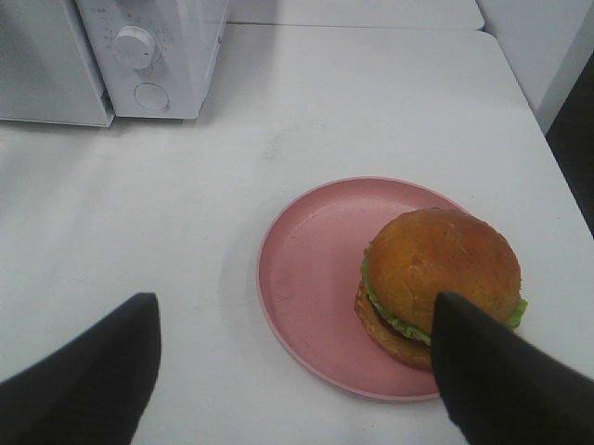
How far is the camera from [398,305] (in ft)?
1.014

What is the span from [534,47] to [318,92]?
0.877ft

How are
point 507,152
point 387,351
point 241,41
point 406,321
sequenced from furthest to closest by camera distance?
point 241,41 > point 507,152 > point 387,351 > point 406,321

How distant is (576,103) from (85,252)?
56.5 cm

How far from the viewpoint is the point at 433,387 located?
34.6cm

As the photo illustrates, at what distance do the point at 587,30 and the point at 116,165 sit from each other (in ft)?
1.681

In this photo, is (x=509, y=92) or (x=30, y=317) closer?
(x=30, y=317)

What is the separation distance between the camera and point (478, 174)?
496 millimetres

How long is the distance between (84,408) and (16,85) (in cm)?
51.9

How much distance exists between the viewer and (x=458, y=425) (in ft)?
0.343

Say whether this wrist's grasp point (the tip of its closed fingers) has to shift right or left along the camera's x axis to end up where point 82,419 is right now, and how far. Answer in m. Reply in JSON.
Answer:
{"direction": "left", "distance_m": 0.036}

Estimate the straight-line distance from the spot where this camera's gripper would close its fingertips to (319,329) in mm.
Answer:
264

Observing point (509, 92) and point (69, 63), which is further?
point (509, 92)

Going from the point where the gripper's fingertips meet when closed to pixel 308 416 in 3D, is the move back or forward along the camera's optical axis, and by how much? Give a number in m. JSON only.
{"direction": "forward", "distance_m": 0.214}

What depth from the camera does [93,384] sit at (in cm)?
8.1

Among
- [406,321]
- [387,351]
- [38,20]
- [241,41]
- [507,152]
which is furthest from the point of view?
[241,41]

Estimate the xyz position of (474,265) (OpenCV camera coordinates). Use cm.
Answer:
(11.4, 3.9, 29.8)

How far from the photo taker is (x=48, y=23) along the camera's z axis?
0.440 m

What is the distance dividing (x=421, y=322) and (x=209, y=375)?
0.539 ft

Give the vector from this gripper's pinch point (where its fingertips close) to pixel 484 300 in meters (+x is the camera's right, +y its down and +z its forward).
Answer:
(0.118, 0.030, 0.175)

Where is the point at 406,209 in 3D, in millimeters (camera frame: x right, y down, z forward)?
(105, 4, 446)

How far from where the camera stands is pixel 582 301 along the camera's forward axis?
39.9 centimetres

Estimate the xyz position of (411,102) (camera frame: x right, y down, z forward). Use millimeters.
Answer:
(142, -127, 576)

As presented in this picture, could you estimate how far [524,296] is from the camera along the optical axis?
0.402 meters

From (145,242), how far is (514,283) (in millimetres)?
311

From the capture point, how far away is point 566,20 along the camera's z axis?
1.652ft

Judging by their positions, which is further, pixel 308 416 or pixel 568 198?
pixel 568 198
